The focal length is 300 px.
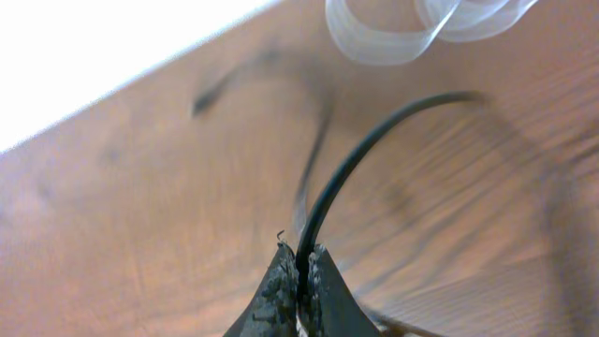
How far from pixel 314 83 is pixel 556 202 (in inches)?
9.24

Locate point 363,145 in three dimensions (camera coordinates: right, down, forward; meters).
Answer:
(0.064, -0.021, 0.290)

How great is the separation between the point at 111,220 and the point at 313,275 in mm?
351

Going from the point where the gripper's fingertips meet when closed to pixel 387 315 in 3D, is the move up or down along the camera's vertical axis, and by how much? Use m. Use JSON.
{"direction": "down", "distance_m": 0.089}

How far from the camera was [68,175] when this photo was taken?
0.386m

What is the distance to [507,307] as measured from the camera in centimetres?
22.9

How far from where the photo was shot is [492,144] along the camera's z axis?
25.9cm

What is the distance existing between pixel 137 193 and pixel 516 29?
0.423m

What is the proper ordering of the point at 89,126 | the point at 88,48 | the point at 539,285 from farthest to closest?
1. the point at 89,126
2. the point at 88,48
3. the point at 539,285

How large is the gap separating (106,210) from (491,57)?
43.9cm

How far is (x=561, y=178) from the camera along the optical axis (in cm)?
24.0

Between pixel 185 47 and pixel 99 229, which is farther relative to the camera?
pixel 185 47

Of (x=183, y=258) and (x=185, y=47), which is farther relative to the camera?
(x=185, y=47)

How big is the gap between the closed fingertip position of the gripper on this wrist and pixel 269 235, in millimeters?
204

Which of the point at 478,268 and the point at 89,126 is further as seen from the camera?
the point at 89,126

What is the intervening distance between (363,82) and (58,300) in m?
0.417

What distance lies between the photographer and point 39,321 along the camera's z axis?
34.5 cm

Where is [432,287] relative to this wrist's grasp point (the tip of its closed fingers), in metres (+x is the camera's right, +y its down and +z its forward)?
(0.111, 0.064, 0.152)

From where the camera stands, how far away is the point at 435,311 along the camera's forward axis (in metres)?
0.242

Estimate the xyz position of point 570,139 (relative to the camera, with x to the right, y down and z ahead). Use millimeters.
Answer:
(222, -22, 244)

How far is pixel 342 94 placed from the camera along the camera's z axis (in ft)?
1.014

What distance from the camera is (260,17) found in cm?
36.0

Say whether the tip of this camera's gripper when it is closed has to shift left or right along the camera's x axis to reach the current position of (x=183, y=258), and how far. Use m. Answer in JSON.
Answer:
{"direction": "left", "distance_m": 0.117}

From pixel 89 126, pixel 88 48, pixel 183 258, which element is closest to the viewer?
pixel 183 258

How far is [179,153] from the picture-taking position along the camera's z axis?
346 mm

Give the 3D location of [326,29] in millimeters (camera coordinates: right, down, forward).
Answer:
(32, -151, 332)

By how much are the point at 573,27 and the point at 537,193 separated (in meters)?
0.152
